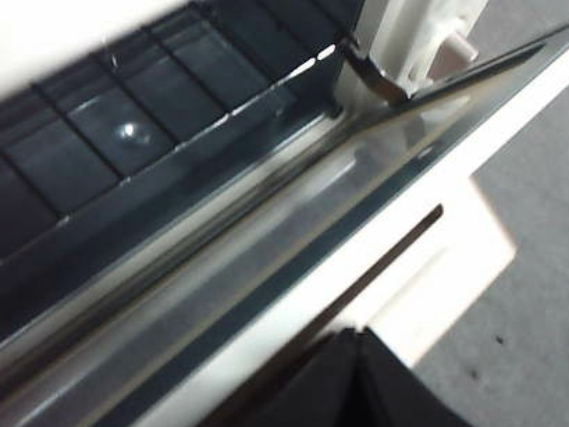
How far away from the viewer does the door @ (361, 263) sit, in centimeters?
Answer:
I'd say 11.6 centimeters.
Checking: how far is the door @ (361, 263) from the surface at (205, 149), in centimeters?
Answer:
~18.1 centimeters
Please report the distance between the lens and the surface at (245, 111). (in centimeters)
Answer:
That's 29.4 centimeters.
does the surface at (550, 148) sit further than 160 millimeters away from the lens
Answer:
yes
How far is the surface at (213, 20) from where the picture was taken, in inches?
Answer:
Depth: 11.6 inches.
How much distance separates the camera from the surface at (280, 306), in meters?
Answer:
0.109 meters, roughly.
